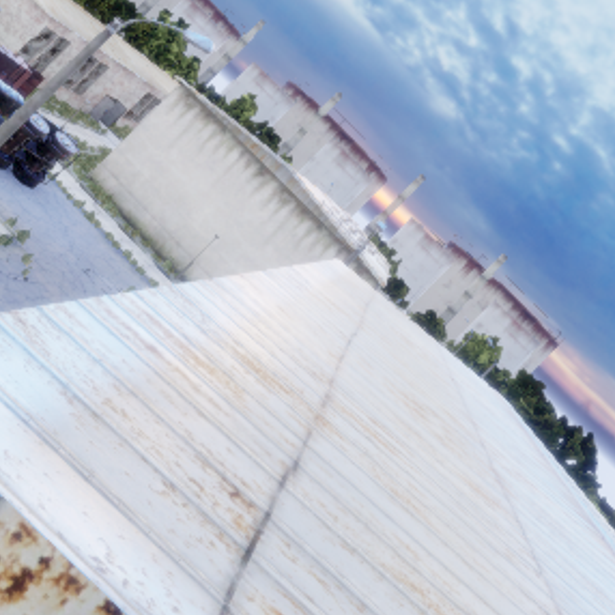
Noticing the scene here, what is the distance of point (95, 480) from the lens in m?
2.94

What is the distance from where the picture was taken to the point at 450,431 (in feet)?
32.5

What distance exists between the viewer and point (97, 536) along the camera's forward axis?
2.68 meters

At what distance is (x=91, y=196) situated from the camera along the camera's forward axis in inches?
1531

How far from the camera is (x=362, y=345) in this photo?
35.5 feet

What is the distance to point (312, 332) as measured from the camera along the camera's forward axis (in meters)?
8.81

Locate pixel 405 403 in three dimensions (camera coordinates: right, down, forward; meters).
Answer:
(1.30, 1.15, 9.24)

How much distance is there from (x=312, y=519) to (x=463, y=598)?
53.3 inches

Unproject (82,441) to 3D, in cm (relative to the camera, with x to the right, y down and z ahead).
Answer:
(-92, 52, 310)

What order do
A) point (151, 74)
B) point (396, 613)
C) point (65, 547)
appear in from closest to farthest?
point (65, 547), point (396, 613), point (151, 74)

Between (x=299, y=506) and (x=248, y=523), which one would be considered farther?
(x=299, y=506)

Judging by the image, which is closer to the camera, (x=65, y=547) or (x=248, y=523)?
(x=65, y=547)

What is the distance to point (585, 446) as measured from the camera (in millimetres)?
57686

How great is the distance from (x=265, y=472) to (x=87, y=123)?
172ft

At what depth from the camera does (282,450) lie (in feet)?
15.3

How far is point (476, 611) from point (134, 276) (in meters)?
31.5

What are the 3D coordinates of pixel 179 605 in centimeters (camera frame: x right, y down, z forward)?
(-43, 100, 270)

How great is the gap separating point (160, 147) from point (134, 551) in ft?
129

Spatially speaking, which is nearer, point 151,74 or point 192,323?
point 192,323

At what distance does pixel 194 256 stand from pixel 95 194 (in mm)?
6675

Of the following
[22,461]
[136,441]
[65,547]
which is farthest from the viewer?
[136,441]

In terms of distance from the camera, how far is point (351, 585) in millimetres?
3788

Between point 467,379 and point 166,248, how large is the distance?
83.1ft
